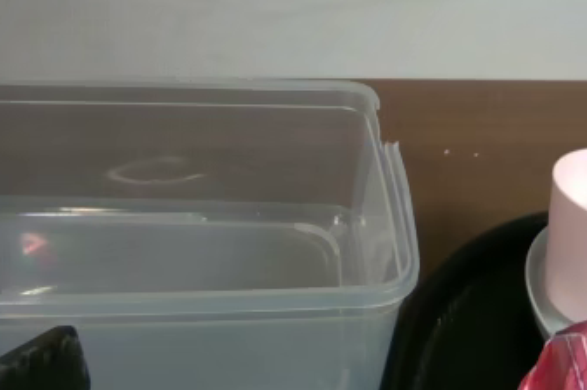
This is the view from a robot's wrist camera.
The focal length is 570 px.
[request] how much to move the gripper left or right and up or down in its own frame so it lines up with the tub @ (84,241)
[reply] Left by 18.0 centimetres / down by 13.7 centimetres
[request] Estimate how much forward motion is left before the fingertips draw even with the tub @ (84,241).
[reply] 22.9 centimetres
